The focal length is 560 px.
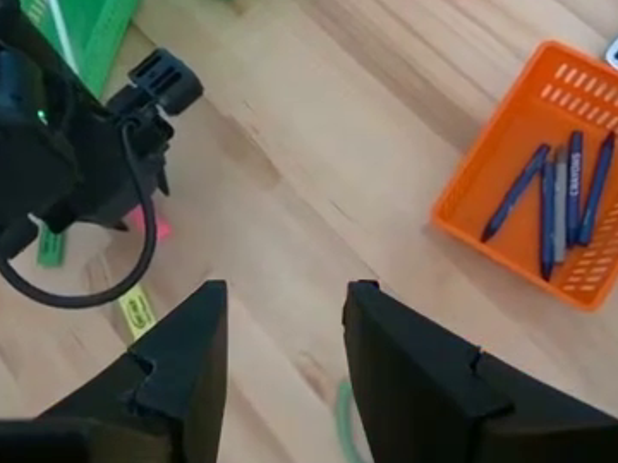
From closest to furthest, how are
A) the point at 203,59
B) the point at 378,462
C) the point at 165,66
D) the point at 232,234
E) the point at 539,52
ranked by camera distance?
1. the point at 378,462
2. the point at 165,66
3. the point at 539,52
4. the point at 232,234
5. the point at 203,59

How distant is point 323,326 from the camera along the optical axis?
0.427 meters

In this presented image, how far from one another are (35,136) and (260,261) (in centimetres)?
23.0

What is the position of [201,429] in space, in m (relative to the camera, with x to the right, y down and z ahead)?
(-0.014, 0.026, 0.073)

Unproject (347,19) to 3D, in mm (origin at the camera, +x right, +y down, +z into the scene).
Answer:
(32, -182, 476)

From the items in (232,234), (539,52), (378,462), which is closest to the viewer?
(378,462)

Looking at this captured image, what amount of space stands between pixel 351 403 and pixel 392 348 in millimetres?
348

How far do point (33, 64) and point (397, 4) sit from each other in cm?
31.7

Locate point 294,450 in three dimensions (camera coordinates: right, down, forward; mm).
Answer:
(-12, 159, 412)

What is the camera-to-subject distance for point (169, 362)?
7.0 centimetres

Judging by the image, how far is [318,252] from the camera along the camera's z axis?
43.9 cm

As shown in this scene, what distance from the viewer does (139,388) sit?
63mm

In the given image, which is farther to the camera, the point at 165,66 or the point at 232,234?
the point at 232,234

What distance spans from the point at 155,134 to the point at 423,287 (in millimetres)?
224

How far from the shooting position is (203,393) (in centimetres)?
7.2

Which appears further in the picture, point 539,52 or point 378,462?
point 539,52

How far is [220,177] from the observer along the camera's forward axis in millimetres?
457

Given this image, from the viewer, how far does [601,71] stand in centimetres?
39.3

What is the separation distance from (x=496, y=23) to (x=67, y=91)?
342mm

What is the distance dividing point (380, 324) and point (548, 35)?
0.444 metres

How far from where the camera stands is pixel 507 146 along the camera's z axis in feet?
1.444

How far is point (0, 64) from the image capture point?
0.796 feet

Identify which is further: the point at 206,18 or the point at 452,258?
the point at 206,18
